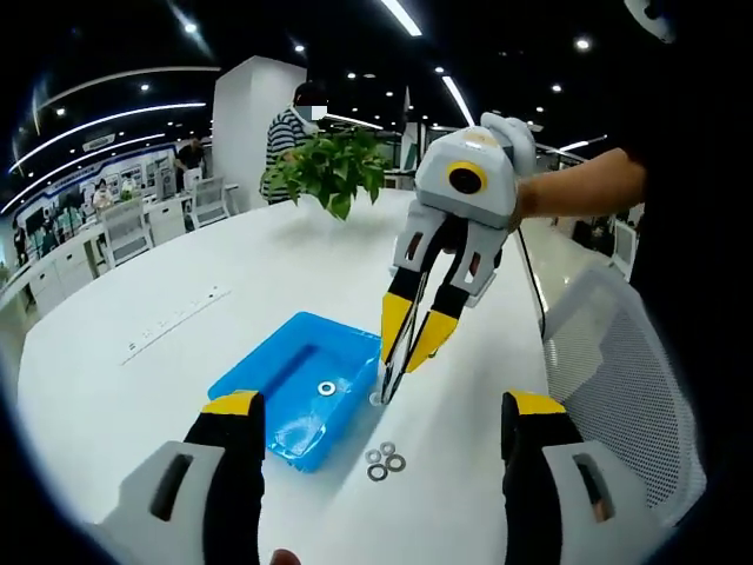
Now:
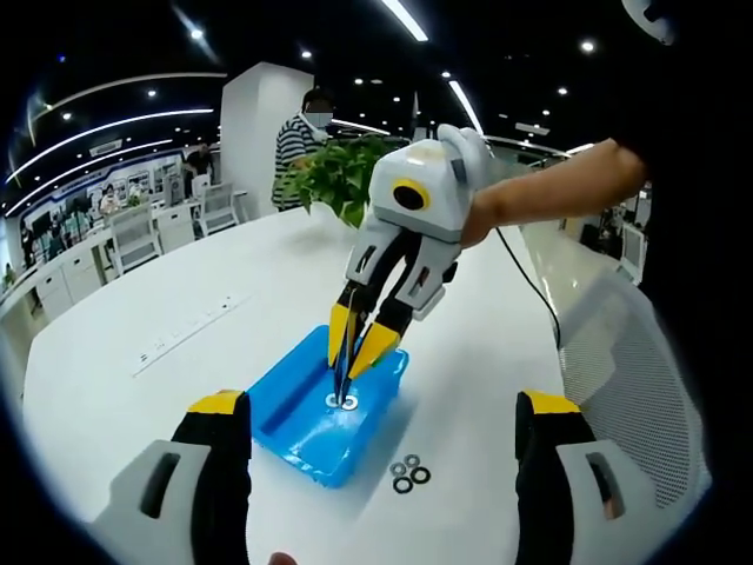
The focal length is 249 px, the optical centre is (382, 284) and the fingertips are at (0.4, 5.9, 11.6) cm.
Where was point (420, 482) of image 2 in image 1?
[395, 469]
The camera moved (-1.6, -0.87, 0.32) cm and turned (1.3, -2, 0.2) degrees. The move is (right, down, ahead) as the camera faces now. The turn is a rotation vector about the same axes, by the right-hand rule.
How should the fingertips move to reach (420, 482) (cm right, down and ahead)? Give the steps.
In image 1: (395, 469)
Lens distortion: too large to triangulate
Depth ≈ 17.7 cm
Right of the camera ≈ 3.6 cm
Down from the camera ≈ 18.5 cm
From the fingertips = (right, down, depth) - fingertips = (3.6, 18.5, 17.7) - (0.4, 5.9, 11.6) = (3.2, 12.6, 6.1) cm
Between the fingers? no
